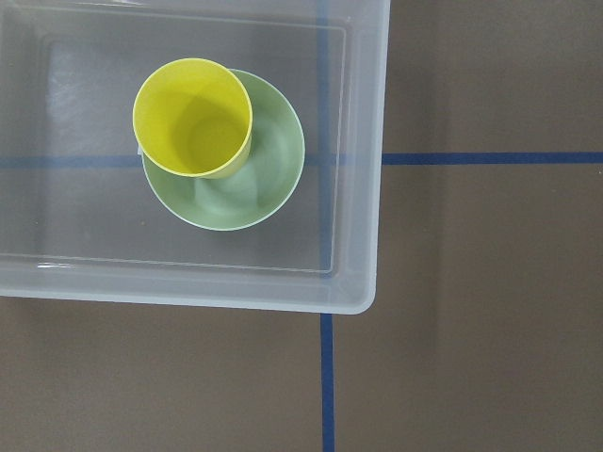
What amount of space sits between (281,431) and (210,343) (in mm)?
96

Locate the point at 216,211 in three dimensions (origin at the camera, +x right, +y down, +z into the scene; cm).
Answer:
(-7.0, -1.4, 35.9)

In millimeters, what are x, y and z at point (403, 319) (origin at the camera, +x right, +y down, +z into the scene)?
(87, 78, 374)

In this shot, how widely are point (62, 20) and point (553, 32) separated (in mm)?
421

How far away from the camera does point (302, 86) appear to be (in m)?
0.37

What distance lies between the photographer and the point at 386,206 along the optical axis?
1.229ft

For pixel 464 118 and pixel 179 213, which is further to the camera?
pixel 464 118

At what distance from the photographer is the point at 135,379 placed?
0.37 meters

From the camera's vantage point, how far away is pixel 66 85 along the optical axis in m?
0.37

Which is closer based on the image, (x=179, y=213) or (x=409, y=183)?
(x=179, y=213)

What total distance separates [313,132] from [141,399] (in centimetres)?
26.7

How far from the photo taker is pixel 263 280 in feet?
1.21

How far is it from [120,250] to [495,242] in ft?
1.04

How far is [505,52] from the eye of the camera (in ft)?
1.24

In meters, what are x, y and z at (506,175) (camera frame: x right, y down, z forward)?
(0.176, -0.046, 0.378)

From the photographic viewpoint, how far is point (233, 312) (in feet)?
1.21

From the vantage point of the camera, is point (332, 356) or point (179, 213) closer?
point (179, 213)

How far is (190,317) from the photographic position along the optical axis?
14.46 inches

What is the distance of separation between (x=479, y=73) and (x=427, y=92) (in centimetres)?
4.8

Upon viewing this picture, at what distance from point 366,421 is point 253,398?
98 mm

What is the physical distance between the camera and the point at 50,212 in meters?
0.36
